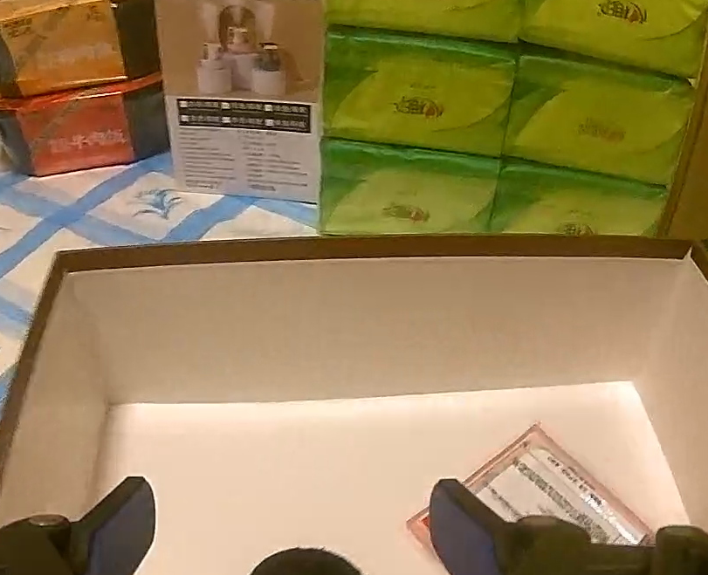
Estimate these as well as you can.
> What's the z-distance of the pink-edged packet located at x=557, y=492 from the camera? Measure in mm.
335 mm.
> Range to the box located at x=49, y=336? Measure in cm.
26.8 cm.
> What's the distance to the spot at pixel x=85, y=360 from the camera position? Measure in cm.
31.8 cm.
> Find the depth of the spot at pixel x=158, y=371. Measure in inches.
13.7 in.
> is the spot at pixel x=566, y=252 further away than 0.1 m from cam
Yes.
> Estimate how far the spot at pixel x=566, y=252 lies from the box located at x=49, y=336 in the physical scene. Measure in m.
0.255 m.
